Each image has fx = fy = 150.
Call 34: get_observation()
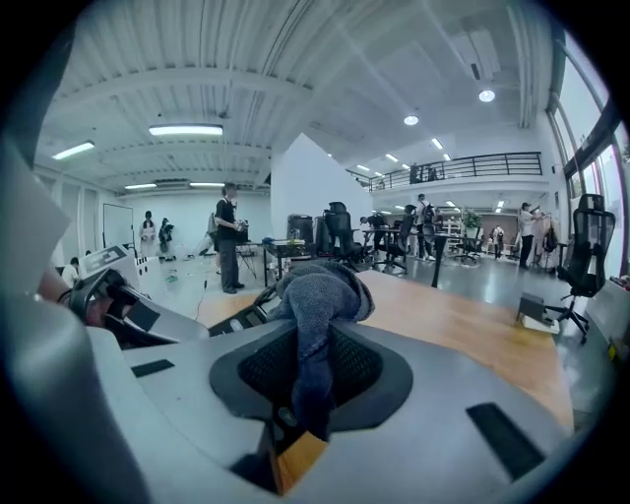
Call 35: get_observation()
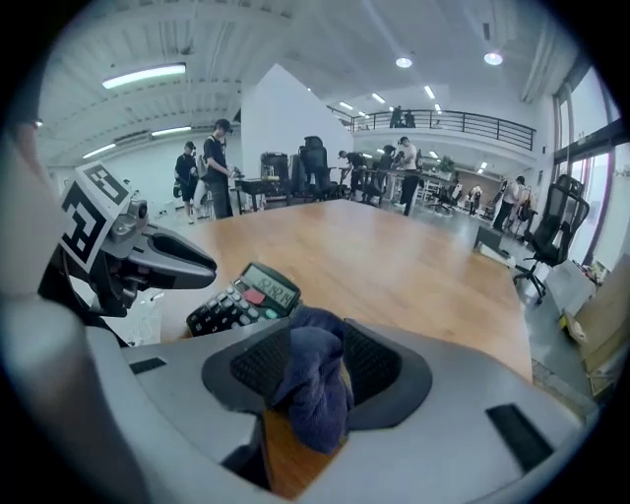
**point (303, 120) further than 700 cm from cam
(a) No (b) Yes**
a

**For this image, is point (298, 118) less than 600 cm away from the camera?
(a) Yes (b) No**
a

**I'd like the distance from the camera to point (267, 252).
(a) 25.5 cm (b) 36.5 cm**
b

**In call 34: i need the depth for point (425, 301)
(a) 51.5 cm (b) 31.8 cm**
a

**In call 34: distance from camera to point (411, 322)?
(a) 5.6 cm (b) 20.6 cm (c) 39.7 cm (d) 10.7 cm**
c

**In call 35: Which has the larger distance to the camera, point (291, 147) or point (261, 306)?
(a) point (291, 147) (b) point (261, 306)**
a

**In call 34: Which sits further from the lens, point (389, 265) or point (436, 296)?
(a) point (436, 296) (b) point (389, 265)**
b

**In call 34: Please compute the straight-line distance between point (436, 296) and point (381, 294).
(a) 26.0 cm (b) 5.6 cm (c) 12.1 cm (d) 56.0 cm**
a

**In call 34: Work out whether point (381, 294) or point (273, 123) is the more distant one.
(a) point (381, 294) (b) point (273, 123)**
b

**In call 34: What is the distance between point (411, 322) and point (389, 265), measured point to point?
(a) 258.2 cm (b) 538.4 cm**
a

